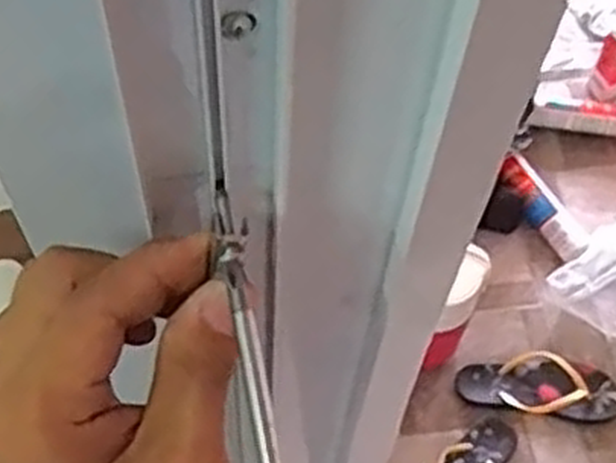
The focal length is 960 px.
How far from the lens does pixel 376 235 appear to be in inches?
12.61

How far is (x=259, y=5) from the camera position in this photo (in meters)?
0.219

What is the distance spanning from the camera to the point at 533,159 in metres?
1.634

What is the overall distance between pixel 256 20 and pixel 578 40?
1.632 m

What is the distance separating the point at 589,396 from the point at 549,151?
0.446 m

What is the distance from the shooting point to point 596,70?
166.6 centimetres

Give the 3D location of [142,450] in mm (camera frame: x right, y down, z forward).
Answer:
(-46, 61, 263)

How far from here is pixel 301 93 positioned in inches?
9.89

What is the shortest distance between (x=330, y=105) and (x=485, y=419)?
1186mm

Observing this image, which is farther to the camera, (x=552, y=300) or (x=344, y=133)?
(x=552, y=300)

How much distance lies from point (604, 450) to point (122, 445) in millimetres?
1213

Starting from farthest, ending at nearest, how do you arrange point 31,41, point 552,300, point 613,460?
point 552,300 > point 613,460 > point 31,41

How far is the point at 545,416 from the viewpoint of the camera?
1368mm

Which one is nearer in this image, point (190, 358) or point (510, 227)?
point (190, 358)

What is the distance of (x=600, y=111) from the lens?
1629mm

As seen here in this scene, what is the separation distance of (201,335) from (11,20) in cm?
9.8

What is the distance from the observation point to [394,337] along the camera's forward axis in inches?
17.13

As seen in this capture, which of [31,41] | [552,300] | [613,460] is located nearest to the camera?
[31,41]

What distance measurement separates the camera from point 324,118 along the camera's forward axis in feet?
0.854

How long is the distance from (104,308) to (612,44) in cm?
152.2

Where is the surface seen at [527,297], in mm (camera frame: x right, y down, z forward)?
(333, 102, 1483)

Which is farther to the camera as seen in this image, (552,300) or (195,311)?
(552,300)

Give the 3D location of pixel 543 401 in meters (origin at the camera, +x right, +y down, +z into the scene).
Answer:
(0.334, 0.242, 1.370)
